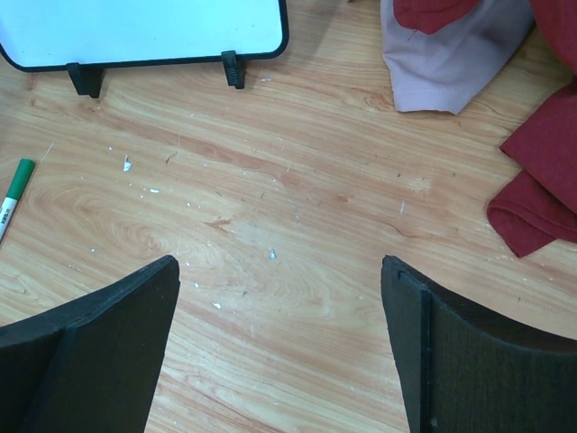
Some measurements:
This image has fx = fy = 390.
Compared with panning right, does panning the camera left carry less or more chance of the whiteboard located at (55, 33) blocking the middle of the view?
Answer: More
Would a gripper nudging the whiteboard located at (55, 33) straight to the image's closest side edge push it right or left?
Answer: Left
